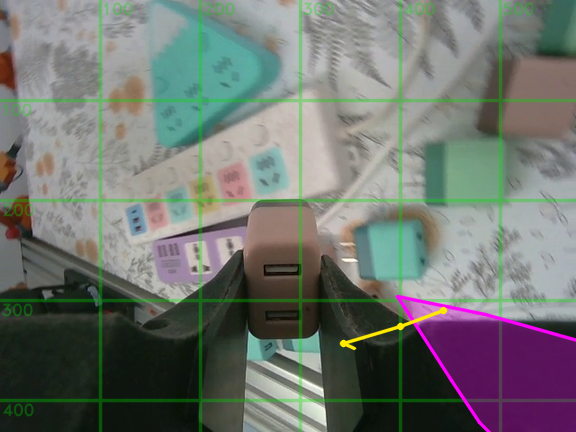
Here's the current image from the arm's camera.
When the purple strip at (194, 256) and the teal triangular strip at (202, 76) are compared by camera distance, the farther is the purple strip.
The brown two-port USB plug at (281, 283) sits 12 cm from the camera.
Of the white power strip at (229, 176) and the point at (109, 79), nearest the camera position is the white power strip at (229, 176).
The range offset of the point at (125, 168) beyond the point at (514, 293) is 24 cm.
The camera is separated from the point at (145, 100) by 42 cm.
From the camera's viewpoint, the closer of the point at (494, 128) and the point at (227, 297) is the point at (227, 297).
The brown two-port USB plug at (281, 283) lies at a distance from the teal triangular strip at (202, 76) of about 26 cm.
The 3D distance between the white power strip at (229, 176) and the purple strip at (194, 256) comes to 10 cm.
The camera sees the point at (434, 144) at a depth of 22 cm.
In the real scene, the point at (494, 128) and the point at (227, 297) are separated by 19 cm, point to point.
